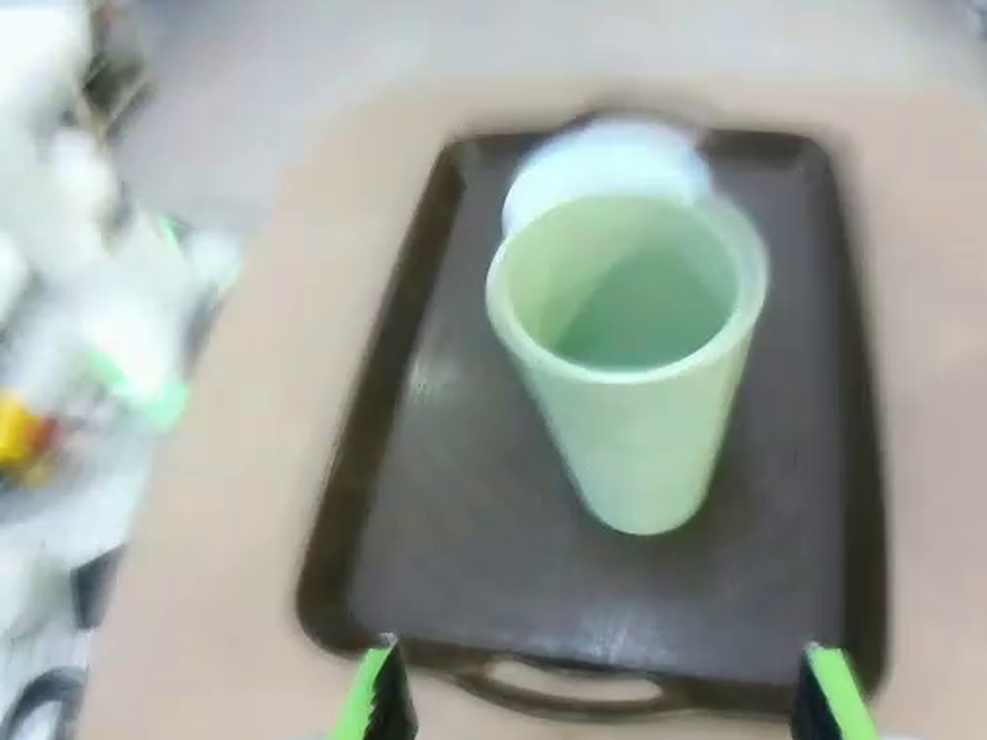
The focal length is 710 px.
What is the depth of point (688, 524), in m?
0.347
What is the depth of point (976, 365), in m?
0.375
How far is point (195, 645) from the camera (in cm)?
34.9
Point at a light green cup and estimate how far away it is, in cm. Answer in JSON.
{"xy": [625, 300], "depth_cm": 28.6}
